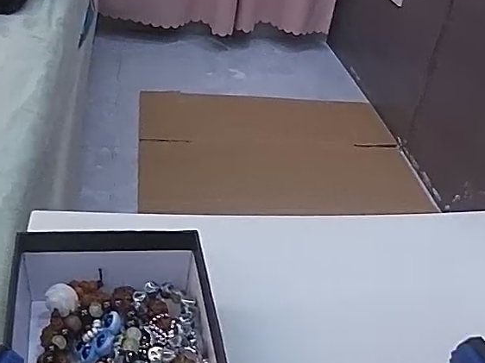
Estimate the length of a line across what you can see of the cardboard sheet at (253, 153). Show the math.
Actual size ~ 68.7 cm
Edges: (139, 151), (403, 157)
Apparent size = sqrt((403 - 139)**2 + (157 - 151)**2) = 264 px
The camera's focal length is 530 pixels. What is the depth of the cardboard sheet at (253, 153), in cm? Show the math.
Depth = focal length * actual size / apparent size = 530 * 68.7 / 264 = 137.9 cm
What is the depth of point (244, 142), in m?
1.331
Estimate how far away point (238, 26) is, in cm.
174.8
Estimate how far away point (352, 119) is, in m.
1.499
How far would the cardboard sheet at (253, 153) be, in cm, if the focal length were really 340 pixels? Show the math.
Depth = focal length * actual size / apparent size = 340 * 68.7 / 264 = 88.5 cm
